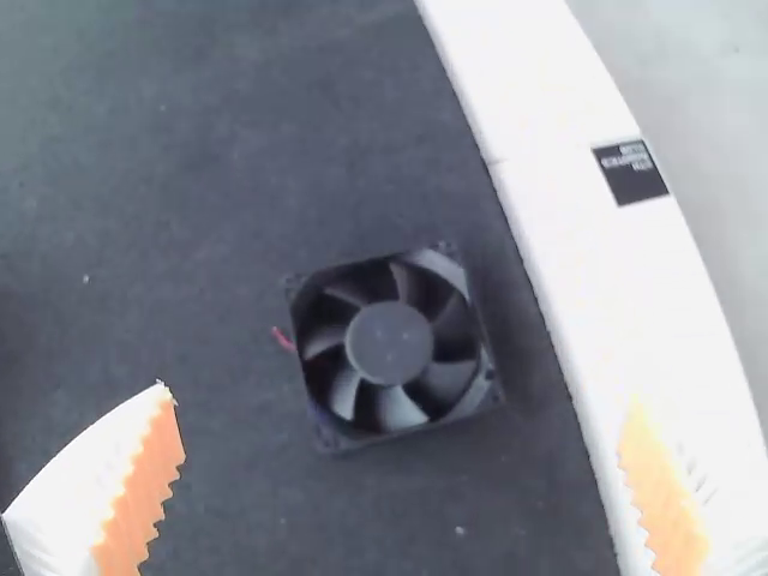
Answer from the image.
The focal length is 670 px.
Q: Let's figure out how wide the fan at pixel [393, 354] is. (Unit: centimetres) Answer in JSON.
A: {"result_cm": 8.9}
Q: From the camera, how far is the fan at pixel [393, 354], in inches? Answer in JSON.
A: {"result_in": 12.6}
